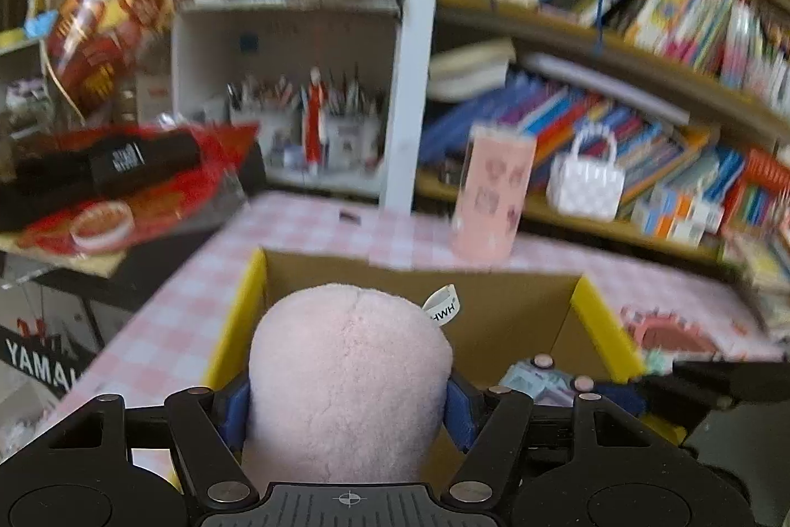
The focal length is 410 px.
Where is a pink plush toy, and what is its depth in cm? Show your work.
Location: (347, 367)
Edge pixels: (250, 384), (445, 398)
Size in pixels = sqrt((445 - 250)**2 + (398 - 384)**2) = 196 px
Real size ~ 5.7 cm
Depth = focal length * real size / size in pixels = 410 * 5.7 / 196 = 11.9 cm
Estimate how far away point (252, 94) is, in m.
0.72
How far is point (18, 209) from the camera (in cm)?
44.6
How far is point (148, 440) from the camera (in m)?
0.08
